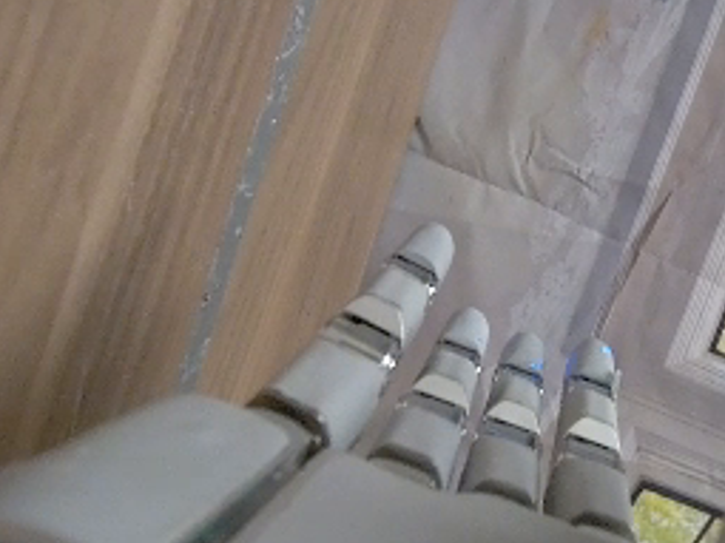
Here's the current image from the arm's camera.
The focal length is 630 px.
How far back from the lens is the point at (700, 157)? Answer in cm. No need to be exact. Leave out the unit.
47
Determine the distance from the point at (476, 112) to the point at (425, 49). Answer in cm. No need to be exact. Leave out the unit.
6
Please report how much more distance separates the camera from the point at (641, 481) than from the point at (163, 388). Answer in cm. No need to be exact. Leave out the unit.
20
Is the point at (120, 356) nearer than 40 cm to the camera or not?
Yes.
